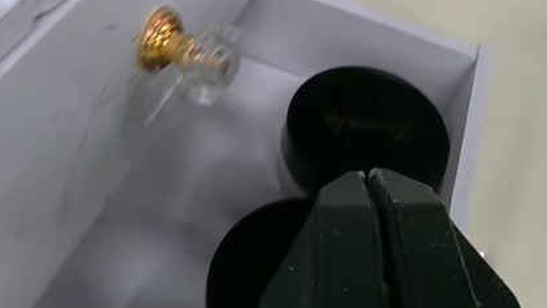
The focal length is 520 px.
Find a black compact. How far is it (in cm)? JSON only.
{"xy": [355, 119], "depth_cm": 15.8}
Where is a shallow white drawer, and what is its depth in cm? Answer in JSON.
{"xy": [207, 178], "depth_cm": 16.8}
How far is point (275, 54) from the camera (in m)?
0.193
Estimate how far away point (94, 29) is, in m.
0.090
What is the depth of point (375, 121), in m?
0.159
